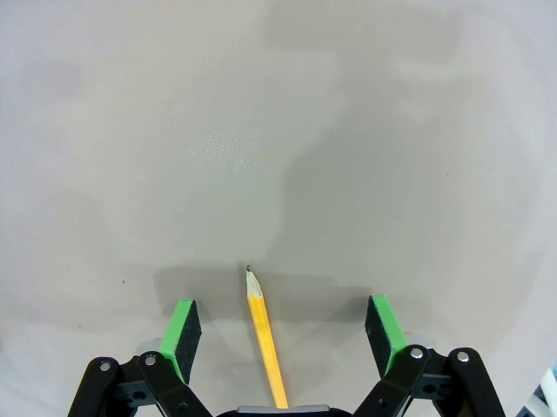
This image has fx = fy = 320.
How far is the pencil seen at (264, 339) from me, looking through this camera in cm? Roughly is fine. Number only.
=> 16
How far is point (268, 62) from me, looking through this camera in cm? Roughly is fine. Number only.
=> 11
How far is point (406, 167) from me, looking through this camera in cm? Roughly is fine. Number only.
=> 13
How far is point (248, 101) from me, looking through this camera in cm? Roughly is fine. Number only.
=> 12
